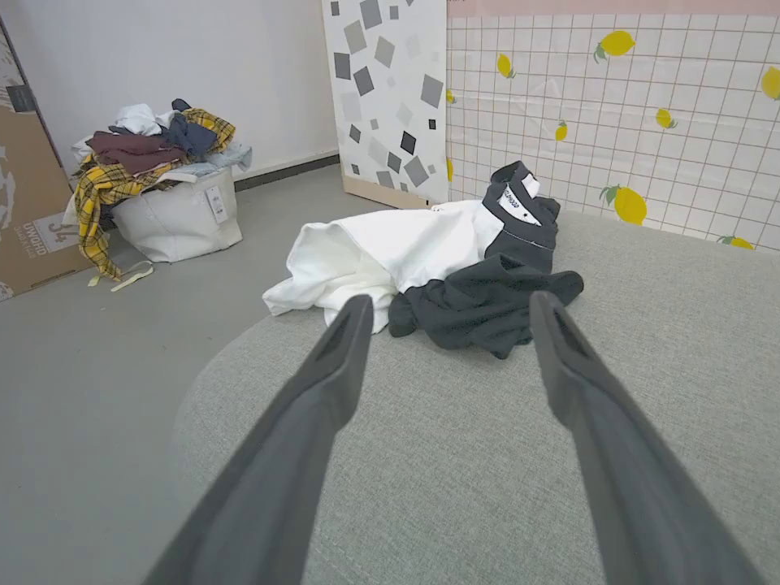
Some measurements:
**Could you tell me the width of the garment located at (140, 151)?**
About 10.2 centimetres

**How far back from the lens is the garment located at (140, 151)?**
About 102.9 centimetres

